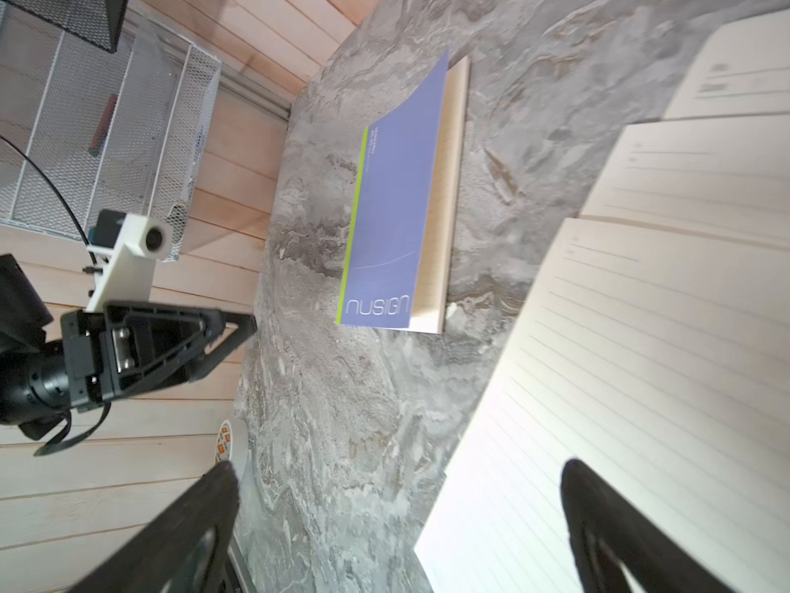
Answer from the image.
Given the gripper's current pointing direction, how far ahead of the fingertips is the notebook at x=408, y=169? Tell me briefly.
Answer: About 26.6 cm along the axis.
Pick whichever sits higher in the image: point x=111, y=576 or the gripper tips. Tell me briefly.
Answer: In the image, the gripper tips appear higher than point x=111, y=576.
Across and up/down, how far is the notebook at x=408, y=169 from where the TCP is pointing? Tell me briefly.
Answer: 0.3 cm right and 4.4 cm up, then it's aligned.
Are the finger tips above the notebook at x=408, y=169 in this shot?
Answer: No.
